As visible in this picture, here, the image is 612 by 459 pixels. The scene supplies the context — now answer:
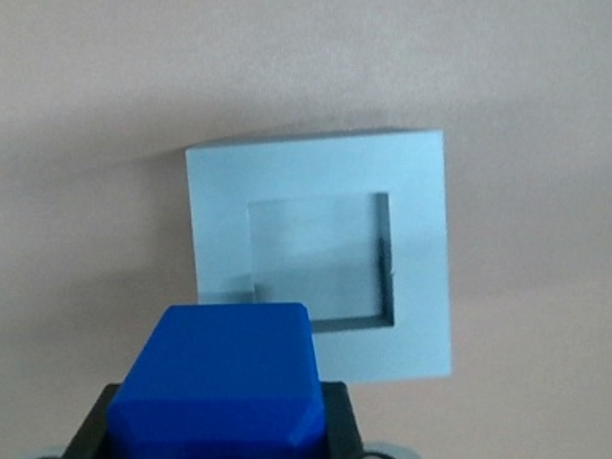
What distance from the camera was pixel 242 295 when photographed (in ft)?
0.726

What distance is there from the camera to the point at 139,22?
27.4 centimetres

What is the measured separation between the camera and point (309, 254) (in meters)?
0.232

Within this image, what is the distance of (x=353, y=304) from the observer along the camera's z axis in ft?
0.776

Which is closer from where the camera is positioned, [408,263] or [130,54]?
[408,263]

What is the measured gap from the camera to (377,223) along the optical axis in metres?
0.231

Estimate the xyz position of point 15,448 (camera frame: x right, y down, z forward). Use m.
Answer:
(-0.147, 0.111, 0.305)

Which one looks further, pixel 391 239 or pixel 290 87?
pixel 290 87

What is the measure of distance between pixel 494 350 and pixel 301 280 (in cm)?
13.6

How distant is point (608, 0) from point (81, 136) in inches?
10.24

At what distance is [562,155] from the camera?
30.5 cm

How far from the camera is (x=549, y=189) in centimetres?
30.7

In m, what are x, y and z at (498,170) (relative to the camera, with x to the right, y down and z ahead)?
(0.094, -0.029, 0.303)

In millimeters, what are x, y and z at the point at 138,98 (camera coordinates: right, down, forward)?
(-79, -62, 280)

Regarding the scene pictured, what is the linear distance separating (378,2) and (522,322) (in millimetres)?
174

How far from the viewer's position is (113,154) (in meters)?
0.284

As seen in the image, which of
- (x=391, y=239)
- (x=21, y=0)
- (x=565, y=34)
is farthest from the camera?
(x=565, y=34)

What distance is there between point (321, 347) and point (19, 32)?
0.647ft

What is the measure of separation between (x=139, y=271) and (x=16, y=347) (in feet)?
0.238

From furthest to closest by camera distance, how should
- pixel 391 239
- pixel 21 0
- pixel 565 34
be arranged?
pixel 565 34 > pixel 21 0 > pixel 391 239

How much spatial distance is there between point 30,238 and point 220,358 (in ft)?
0.572

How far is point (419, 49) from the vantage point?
28.8 cm
